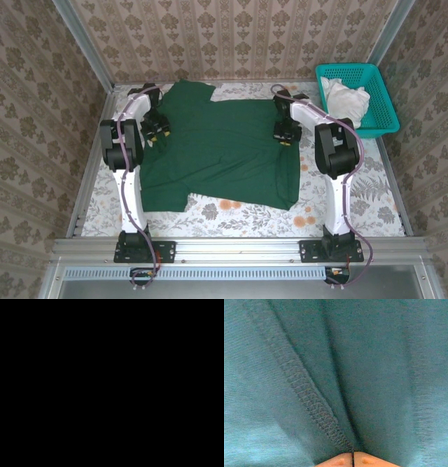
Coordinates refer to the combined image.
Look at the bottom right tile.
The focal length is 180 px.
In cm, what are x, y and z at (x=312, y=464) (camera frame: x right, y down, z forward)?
(-1.2, 4.3, 9.4)

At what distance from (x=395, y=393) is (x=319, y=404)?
0.114ft

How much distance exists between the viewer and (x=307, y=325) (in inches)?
2.93

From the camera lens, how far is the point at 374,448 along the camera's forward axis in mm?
87

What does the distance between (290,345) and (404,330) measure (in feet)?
0.155

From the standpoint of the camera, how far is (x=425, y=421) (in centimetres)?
8.5

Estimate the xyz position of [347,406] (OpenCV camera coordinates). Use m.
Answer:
(0.005, 0.011, 0.084)

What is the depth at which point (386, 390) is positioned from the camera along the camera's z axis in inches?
3.13

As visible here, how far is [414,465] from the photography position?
91mm

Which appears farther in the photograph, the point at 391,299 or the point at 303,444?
the point at 303,444

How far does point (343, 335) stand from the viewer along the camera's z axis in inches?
2.91

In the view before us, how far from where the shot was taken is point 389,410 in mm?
82

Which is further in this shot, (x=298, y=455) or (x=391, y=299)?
(x=298, y=455)

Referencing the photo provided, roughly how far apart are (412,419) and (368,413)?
0.072 ft

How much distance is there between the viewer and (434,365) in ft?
0.254

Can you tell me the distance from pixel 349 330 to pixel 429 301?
34 mm
